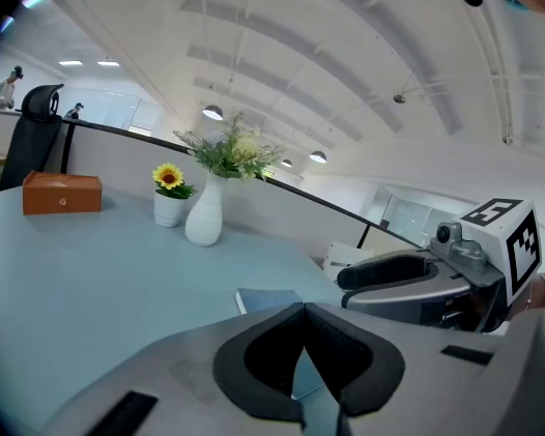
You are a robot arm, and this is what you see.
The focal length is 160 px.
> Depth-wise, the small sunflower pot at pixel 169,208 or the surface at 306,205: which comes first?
small sunflower pot at pixel 169,208
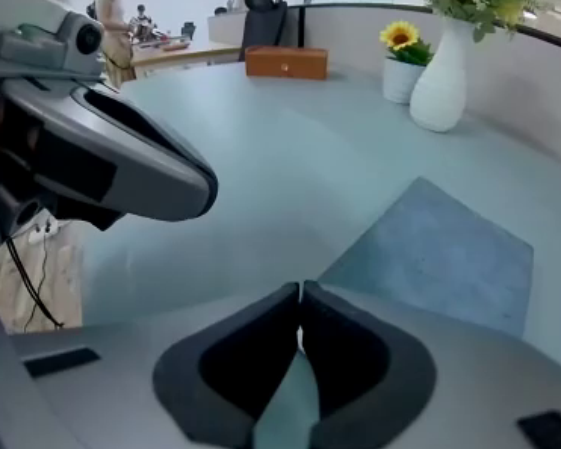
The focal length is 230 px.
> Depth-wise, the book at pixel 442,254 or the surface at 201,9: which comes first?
book at pixel 442,254
